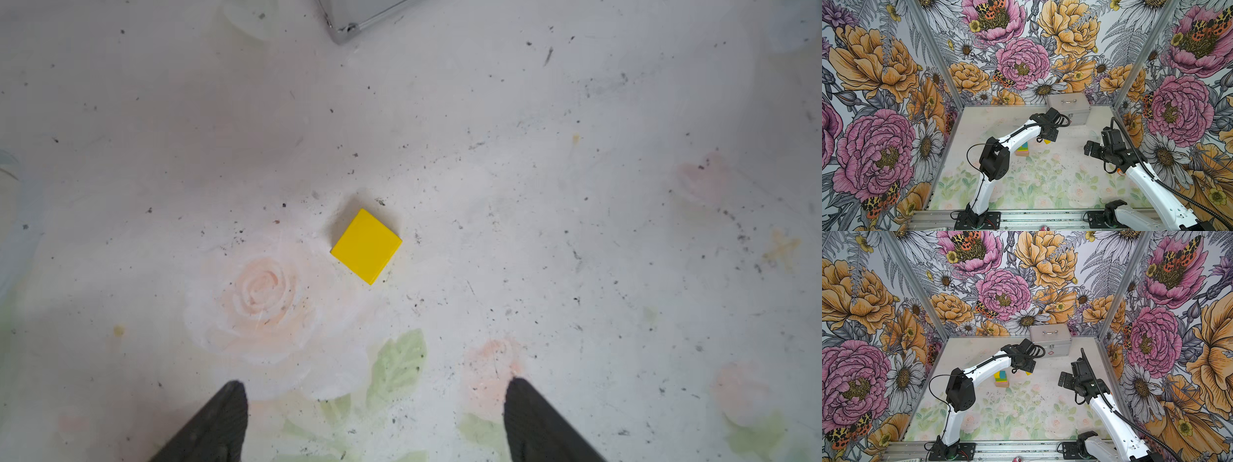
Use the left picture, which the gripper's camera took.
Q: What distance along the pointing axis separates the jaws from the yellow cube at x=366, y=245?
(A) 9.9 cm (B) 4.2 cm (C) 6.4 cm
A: A
